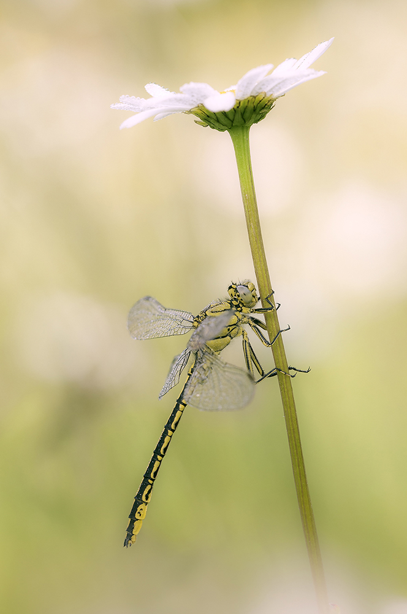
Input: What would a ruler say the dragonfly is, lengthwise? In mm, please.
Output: Roughly 49 mm
